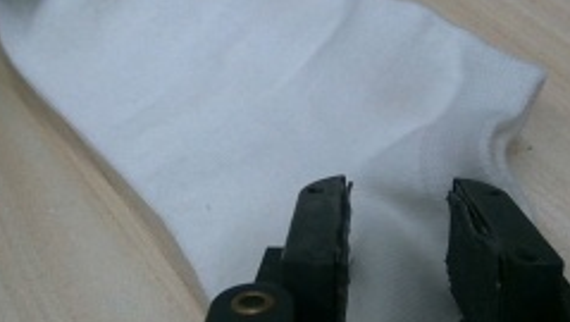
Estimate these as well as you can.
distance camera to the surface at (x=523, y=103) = 0.10 metres
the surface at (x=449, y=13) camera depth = 0.15 metres
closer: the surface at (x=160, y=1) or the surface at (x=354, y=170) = The surface at (x=354, y=170)
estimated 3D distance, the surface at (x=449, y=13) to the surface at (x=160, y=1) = 0.08 metres
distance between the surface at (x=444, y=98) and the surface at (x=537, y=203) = 0.04 metres
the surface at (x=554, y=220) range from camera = 0.11 metres
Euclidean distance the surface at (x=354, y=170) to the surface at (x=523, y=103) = 0.04 metres
